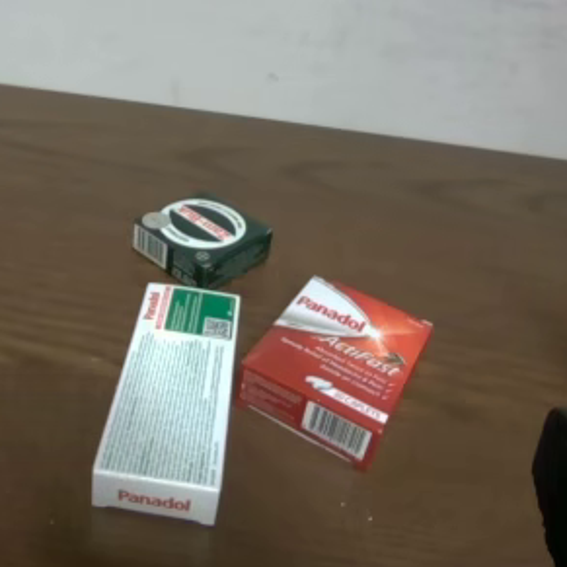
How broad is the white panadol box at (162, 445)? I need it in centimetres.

Around 5.0 centimeters across.

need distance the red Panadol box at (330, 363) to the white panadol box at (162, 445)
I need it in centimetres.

I get 9.0 centimeters.

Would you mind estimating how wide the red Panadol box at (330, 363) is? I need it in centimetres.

Around 6.8 centimeters across.

